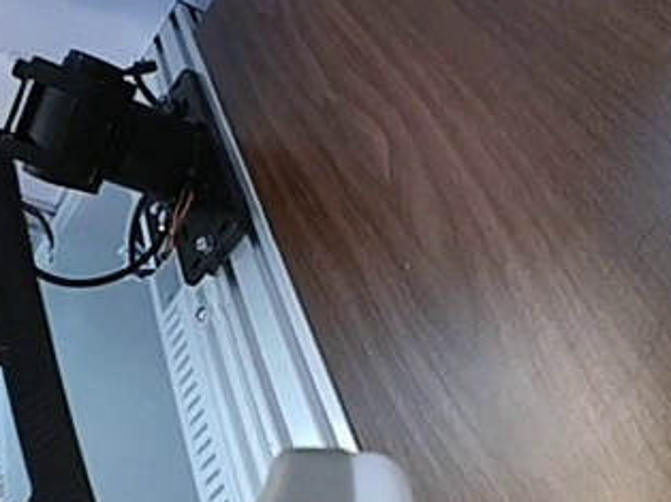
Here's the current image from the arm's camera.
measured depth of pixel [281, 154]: 0.459 metres
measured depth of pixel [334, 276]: 0.388 metres
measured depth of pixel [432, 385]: 0.318 metres
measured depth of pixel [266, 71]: 0.500 metres
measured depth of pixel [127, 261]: 0.580 metres
